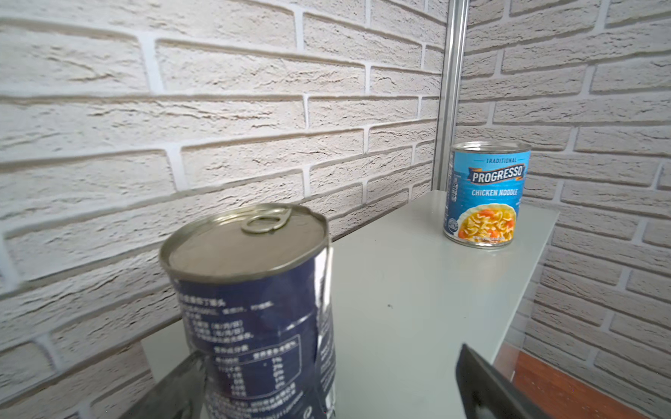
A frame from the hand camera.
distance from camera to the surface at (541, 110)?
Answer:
51.1 centimetres
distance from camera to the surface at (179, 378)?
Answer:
7.5 centimetres
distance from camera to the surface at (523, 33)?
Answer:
50.5 centimetres
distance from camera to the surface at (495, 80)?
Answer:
55.7 centimetres
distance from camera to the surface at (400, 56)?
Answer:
48.9 centimetres
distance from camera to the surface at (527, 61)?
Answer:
51.0 centimetres
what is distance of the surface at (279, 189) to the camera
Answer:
37.0 centimetres
